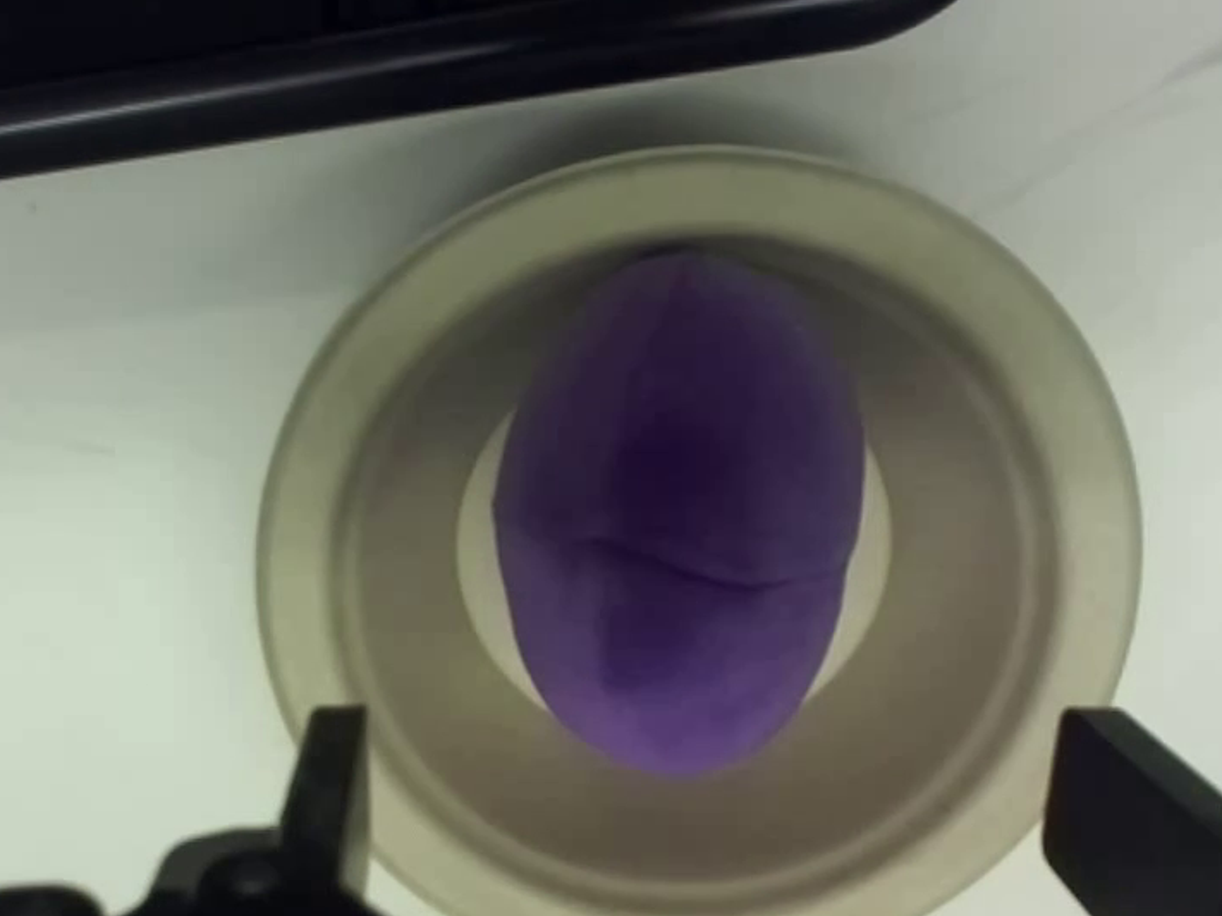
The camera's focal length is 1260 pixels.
**Question:** Tell me the distance between the toy at (679, 506) and the plate at (311, 538).
**Answer:** 0.08 metres

**Question:** I'd like to know the width of the toy.
**Answer:** 0.06 metres

**Question:** How long is the toy in actual size?
**Answer:** 0.08 metres

